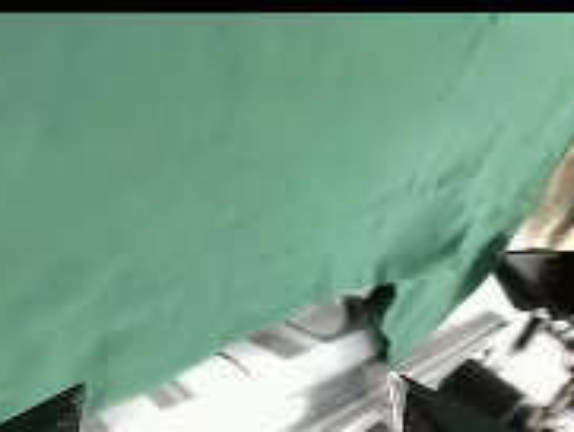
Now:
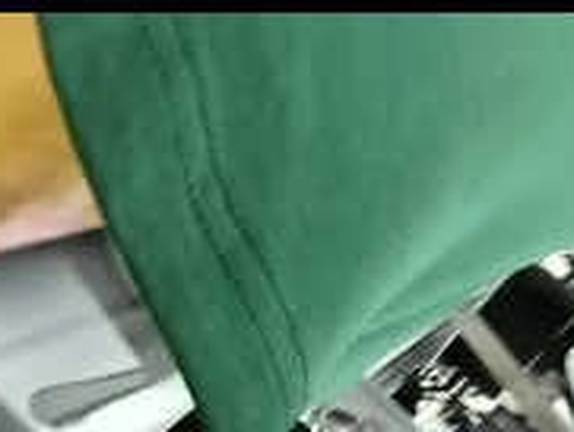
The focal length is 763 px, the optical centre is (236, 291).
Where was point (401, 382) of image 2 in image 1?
out of view
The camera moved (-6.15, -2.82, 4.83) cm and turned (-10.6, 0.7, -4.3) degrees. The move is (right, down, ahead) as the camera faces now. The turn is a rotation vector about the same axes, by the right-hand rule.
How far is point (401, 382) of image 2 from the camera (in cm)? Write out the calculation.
Match in image 1: out of view, so can't triangulate
Depth ≈ 74.9 cm
